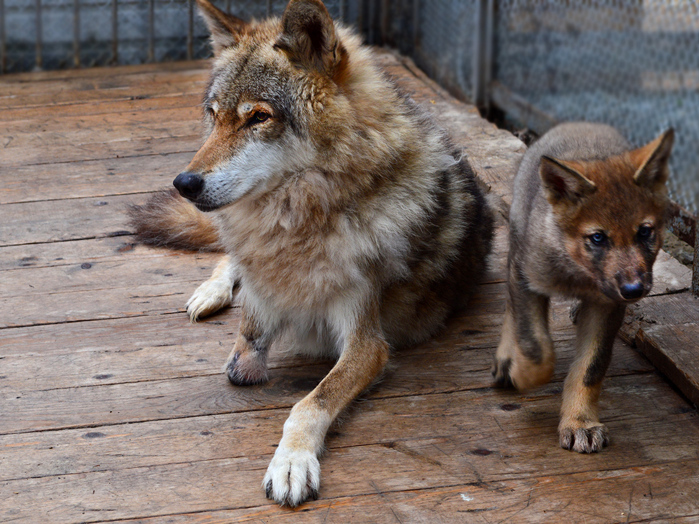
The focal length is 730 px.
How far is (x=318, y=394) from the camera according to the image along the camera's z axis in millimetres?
2399

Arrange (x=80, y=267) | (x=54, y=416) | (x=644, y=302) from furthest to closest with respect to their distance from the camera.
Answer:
(x=80, y=267) > (x=644, y=302) > (x=54, y=416)

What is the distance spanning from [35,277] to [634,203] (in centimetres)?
262

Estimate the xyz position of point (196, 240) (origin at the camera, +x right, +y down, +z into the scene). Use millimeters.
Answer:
(-769, -108, 3681)

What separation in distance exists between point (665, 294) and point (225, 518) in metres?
1.97

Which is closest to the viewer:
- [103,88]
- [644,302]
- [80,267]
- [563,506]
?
[563,506]

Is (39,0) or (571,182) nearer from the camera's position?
(571,182)

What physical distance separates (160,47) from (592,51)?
12.8 feet

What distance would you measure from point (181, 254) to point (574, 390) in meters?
2.11

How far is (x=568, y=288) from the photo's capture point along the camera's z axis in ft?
7.49

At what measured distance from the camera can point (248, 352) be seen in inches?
106

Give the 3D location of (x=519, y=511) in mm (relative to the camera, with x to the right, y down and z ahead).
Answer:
(466, 685, 2012)

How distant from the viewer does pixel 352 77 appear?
2.55m

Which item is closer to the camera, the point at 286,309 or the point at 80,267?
the point at 286,309

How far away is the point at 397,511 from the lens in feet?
6.64

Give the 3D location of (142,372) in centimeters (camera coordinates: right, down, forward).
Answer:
(-77, 41, 273)

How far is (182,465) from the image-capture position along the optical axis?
223cm

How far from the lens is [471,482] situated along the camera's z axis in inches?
84.0

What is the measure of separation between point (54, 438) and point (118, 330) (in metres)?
0.71

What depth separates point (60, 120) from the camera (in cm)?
520

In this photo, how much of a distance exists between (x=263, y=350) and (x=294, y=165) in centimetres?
71

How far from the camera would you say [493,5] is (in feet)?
18.2

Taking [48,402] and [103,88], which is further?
[103,88]
